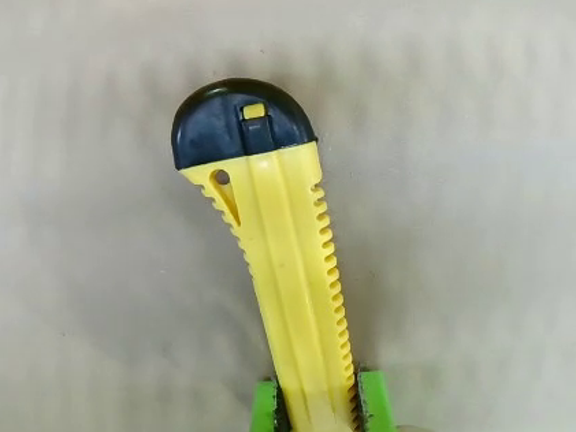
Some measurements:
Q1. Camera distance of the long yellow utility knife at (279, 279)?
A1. 13 cm

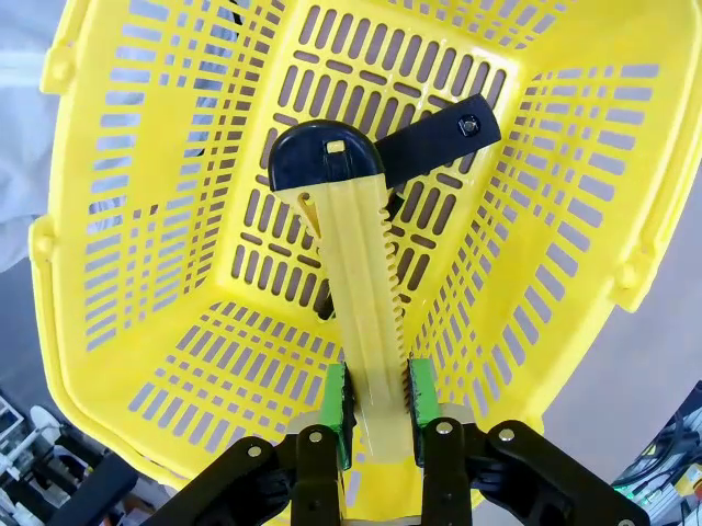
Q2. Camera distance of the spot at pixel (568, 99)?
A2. 19 cm

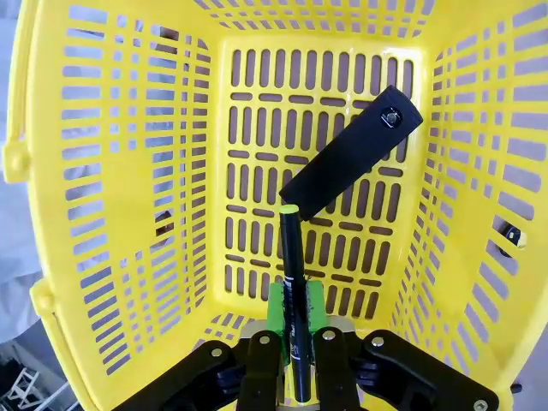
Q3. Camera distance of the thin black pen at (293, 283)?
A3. 14 cm

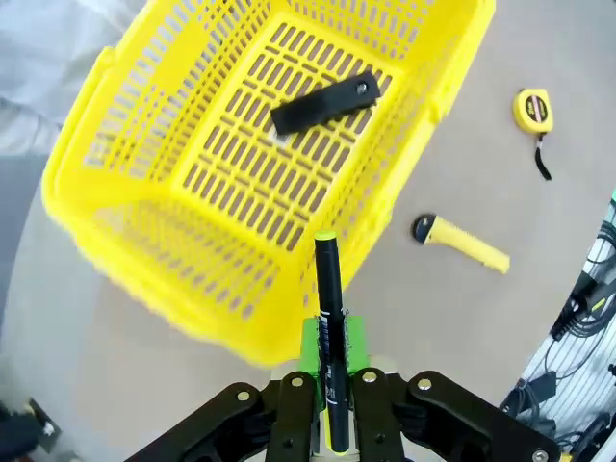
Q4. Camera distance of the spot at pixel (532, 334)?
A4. 41 cm

